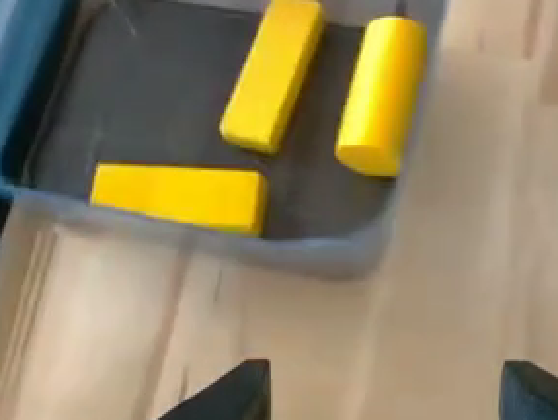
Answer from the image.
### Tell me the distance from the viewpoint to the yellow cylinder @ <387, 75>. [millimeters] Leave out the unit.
258

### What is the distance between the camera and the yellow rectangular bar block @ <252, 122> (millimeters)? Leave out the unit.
272

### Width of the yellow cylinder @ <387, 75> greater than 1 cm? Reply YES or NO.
YES

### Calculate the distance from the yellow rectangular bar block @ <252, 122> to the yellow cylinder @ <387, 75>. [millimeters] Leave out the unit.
61

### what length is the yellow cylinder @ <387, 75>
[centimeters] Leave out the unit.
6.6

